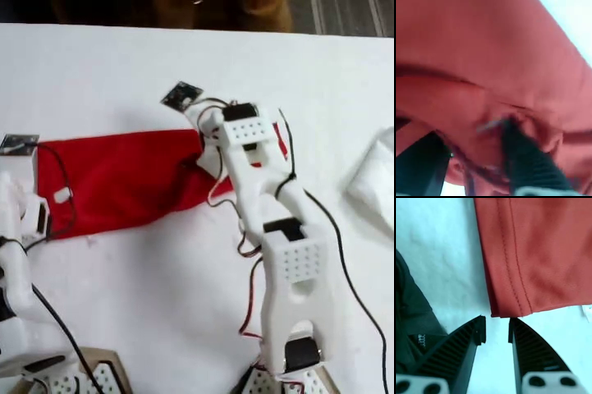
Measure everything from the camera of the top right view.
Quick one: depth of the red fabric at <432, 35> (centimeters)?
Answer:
Roughly 11.7 centimeters.
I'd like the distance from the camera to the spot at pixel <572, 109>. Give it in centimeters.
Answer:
It's about 13.8 centimeters away.
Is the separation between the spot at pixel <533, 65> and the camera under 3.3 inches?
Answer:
No
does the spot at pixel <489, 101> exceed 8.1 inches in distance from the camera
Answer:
No
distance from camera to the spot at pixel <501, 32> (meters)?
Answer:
Estimated at 0.120 meters.
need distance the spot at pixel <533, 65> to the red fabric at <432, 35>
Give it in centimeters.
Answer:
roughly 5.6 centimeters
